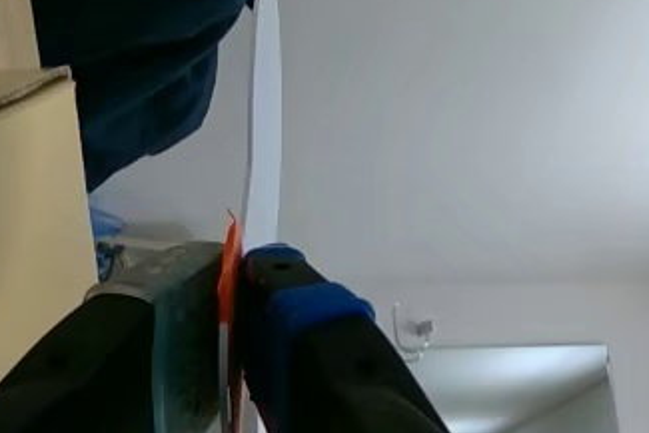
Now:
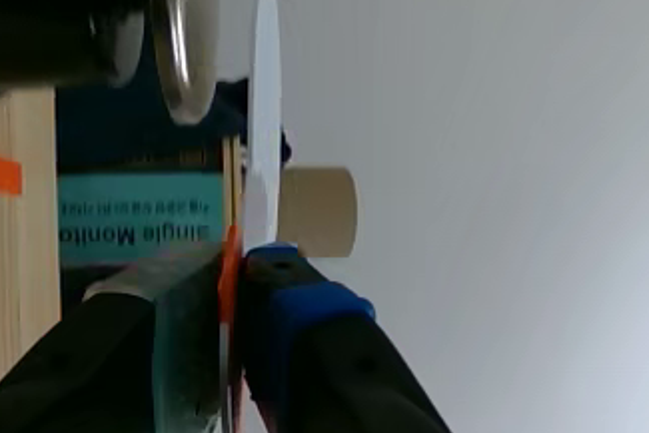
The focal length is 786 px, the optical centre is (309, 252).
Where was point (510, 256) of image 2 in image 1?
out of view
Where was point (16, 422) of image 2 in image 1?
on the gripper
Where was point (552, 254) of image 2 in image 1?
out of view
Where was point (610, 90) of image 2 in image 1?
out of view
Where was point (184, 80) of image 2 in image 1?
moved
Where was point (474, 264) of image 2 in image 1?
out of view
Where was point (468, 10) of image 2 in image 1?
out of view
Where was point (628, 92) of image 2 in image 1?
out of view
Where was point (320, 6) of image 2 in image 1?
out of view
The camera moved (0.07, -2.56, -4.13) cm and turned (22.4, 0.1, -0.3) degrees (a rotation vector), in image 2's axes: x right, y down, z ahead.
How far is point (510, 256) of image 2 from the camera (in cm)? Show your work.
Match in image 1: out of view, so can't triangulate
Depth by eye ≈ 127.7 cm
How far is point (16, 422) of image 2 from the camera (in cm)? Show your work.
Match in image 1: it moves with the camera, so can't triangulate
Depth by eye ≈ 7.5 cm
